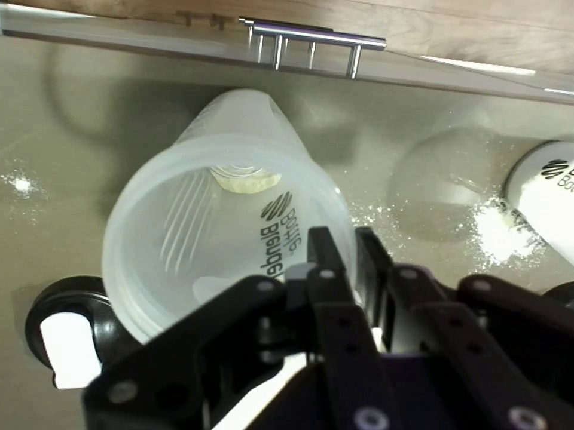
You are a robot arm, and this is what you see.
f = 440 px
> Need depth of the spot at (x=78, y=51) from the camera.
The camera is 28.3 cm from the spot at (x=78, y=51).
> Tell me the distance between the camera and the spot at (x=560, y=225).
Roughly 31.0 cm from the viewpoint.
> Measured from the camera, is the spot at (x=455, y=195) farther than the spot at (x=406, y=280)? Reply YES or NO.
YES
> What is the distance between the spot at (x=406, y=280) and the spot at (x=455, y=195), measured point to point?
Roughly 26.1 cm in a straight line.
> Tell me if the spot at (x=253, y=382) is nearer to the camera than 6.4 cm. Reply YES or NO.
NO
> depth from camera for the spot at (x=356, y=160)
34.1 cm or so.
> Estimate the camera's range to the spot at (x=494, y=395).
The depth is 7.6 cm.
> Distance of the spot at (x=356, y=160) relative to the spot at (x=560, y=225)?
approx 14.5 cm
